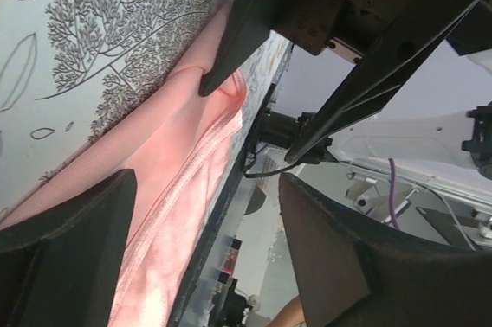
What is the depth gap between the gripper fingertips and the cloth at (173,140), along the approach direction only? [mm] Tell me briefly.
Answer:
37 mm.
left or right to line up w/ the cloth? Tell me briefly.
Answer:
Left, as far as I can tell.
